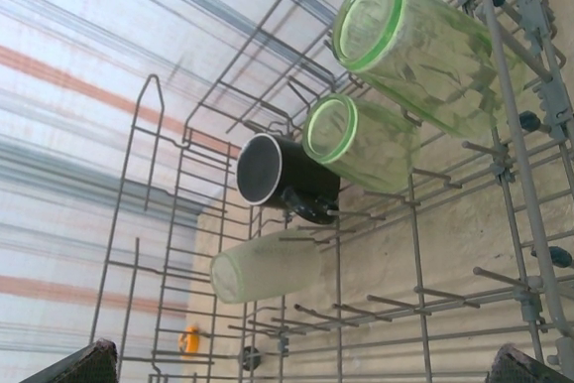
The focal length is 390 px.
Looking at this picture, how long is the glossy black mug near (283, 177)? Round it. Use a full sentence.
The estimated length of the glossy black mug near (283, 177) is 0.12 m.
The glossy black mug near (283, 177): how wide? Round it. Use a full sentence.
The glossy black mug near (283, 177) measures 0.08 m across.
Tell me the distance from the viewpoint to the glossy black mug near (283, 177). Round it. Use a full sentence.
From the lens, the glossy black mug near (283, 177) is about 0.41 m away.
